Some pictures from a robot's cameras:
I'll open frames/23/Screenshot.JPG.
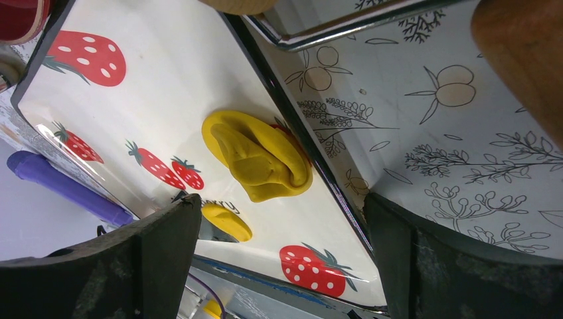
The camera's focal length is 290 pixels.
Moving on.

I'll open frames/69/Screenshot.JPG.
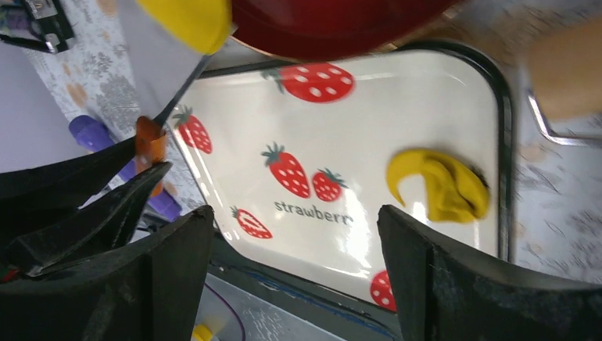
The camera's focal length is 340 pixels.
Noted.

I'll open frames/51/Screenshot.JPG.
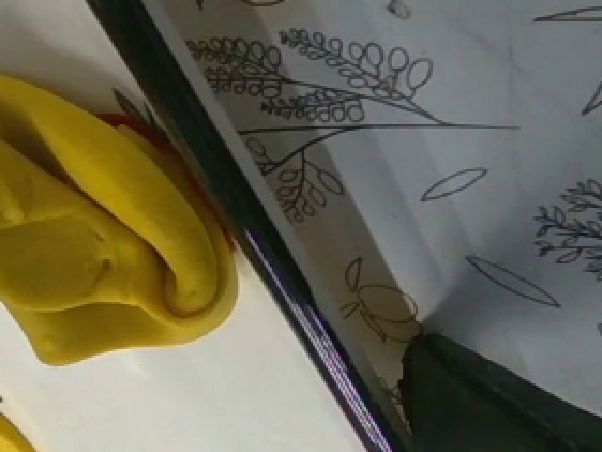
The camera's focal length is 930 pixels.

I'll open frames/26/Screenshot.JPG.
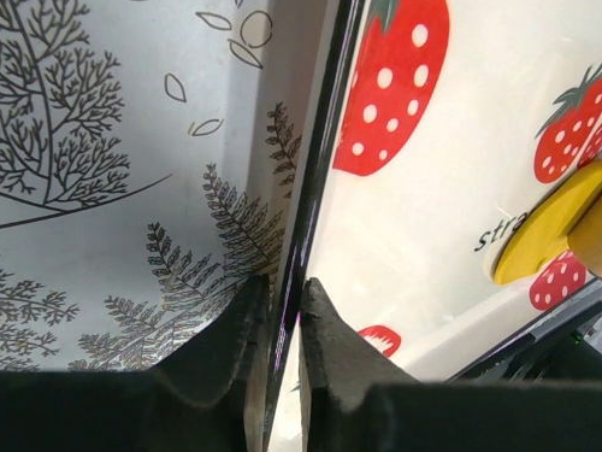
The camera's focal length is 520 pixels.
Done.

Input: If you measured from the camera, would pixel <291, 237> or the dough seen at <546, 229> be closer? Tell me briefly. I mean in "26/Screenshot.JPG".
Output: Pixel <291, 237> is in front.
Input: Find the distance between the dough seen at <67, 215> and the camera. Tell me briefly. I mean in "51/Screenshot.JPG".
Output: I'd estimate 13.1 centimeters.
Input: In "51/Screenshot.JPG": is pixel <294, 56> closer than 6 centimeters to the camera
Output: No
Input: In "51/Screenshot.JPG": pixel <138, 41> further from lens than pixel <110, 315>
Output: No
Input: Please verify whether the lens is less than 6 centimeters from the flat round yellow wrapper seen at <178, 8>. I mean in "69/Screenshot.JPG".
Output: No
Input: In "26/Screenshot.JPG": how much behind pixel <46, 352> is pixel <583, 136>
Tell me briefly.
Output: 11.7 centimeters, approximately.
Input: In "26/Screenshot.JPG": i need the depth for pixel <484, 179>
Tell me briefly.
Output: Depth: 19.6 centimeters.
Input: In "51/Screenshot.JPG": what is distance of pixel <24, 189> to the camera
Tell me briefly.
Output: I'd estimate 13.0 centimeters.
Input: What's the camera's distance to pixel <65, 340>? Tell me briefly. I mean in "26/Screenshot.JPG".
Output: The depth is 11.6 centimeters.
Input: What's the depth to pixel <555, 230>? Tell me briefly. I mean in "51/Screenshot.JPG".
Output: Approximately 12.5 centimeters.
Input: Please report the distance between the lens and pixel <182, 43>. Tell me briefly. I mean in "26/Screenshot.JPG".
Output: It's about 9.0 centimeters away.
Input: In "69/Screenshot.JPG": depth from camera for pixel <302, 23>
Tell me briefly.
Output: It's roughly 23.4 centimeters from the lens.
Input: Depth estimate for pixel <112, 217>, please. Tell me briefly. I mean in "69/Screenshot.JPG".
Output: About 25.0 centimeters.
